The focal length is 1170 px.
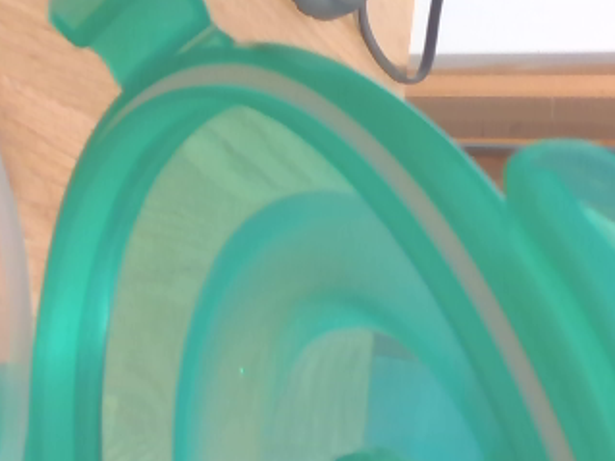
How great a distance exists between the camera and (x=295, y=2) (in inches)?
20.98

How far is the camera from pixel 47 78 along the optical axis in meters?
0.369

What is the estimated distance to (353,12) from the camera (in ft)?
1.979

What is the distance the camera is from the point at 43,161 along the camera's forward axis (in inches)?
14.58

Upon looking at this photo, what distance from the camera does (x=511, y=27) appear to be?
974mm

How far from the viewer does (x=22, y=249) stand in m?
0.361

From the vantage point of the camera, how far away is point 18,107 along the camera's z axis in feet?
1.172

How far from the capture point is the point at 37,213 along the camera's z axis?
1.215ft
